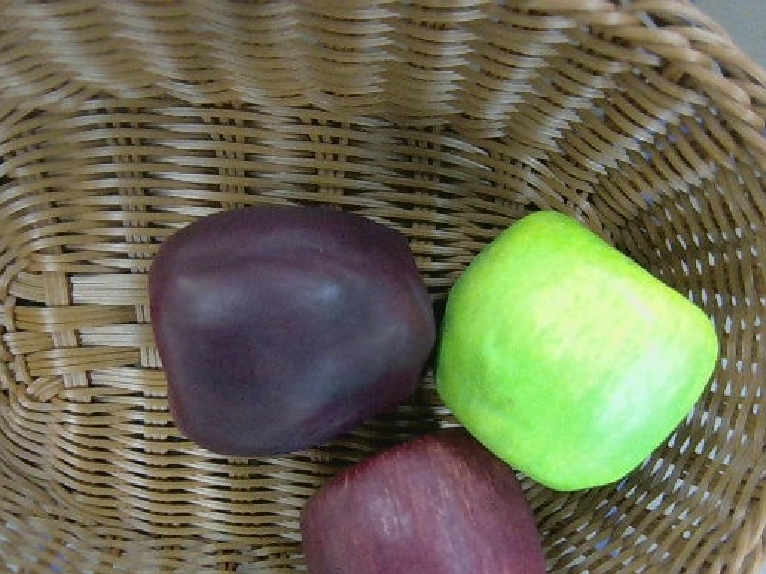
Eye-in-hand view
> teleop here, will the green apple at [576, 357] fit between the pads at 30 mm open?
No
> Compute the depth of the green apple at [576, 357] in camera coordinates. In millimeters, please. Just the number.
191
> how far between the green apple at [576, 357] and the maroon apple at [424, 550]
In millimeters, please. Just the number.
72
